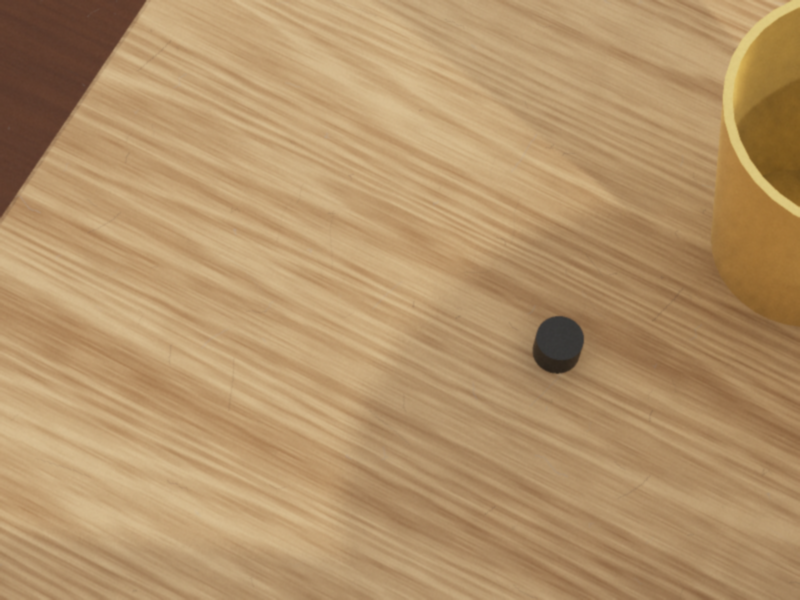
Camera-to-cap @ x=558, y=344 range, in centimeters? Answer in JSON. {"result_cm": 78.4}
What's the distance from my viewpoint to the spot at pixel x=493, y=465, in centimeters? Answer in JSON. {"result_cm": 77.7}
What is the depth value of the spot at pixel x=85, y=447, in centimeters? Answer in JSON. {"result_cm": 77.1}
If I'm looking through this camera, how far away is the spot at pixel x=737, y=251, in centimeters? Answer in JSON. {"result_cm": 77.6}
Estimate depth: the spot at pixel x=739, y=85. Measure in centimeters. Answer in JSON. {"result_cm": 75.1}
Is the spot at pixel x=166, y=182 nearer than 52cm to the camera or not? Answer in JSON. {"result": false}
